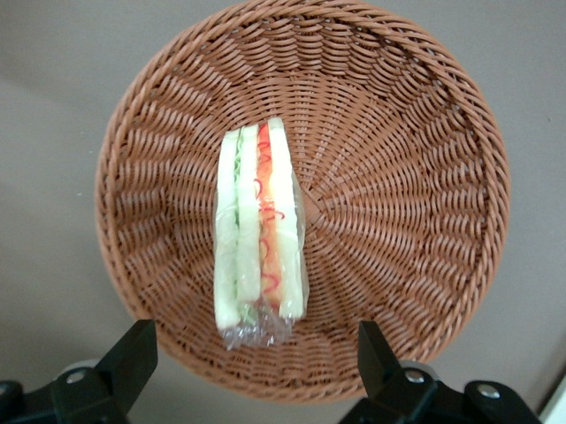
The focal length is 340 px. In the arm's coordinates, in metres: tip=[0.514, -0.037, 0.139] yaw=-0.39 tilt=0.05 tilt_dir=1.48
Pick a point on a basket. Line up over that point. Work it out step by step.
Basket: at (416, 176)
Going straight down, the gripper lands at: (262, 313)
Gap right in the image ≈ 0.119 m
Gap up in the image ≈ 0.069 m
Image right, in the arm's axes = (cos(yaw), sin(yaw)) = (cos(-0.39), sin(-0.39)) = (0.925, -0.380)
Image up, in the arm's axes = (-sin(yaw), cos(yaw)) = (0.380, 0.925)
Move = gap right * image right + gap up * image up = 0.119 * (0.925, -0.380) + 0.069 * (0.380, 0.925) = (0.136, 0.019) m
Goal = tip + move = (0.514, -0.037) + (0.136, 0.019) = (0.650, -0.018) m
Distance to move = sqrt(0.136^2 + 0.019^2) = 0.137 m
Already lined up (within 0.02 m)? 0.137 >= 0.02, so no
